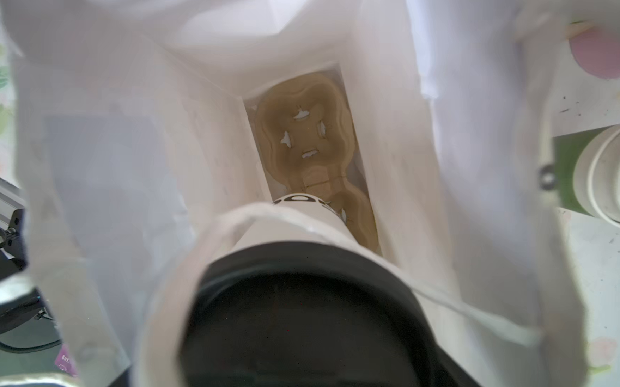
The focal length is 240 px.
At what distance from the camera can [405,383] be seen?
5.7 cm

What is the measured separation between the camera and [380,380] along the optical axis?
5.3 cm

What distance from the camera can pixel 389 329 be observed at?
64 millimetres

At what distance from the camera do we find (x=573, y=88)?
0.303 meters

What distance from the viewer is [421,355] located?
66 mm

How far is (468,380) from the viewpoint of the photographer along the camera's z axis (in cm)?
6.3

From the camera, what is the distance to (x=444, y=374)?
0.066m

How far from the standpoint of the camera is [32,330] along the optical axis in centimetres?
33.4
